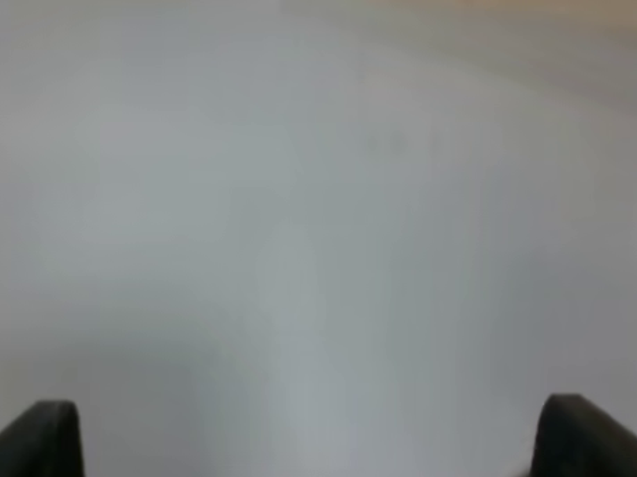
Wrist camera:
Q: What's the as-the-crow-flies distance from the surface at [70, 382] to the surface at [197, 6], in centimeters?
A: Looks like 14.8 cm.
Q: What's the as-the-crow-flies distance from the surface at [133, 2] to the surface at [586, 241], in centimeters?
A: Looks like 19.2 cm.
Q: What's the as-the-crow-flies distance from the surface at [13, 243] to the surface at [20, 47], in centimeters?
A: Looks like 7.3 cm.
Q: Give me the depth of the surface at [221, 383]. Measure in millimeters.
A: That's 305 mm.
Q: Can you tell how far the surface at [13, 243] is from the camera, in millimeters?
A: It's 306 mm away.
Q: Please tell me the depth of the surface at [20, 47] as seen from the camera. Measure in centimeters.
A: 31.4 cm.
